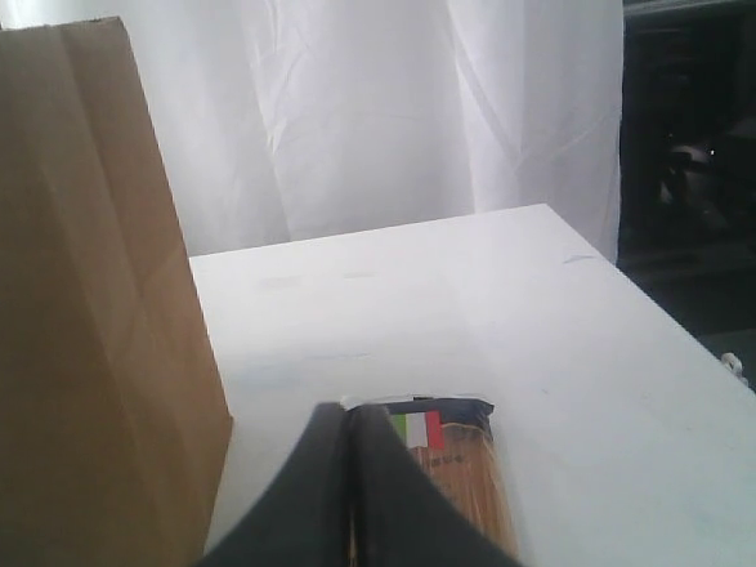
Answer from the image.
The bag seen at (81, 424) is on the left or the right of the end effector?

left

What is the depth gap between the gripper fingertips and the bag seen at (81, 424), along the approach direction only? Give it in cm.

12.9

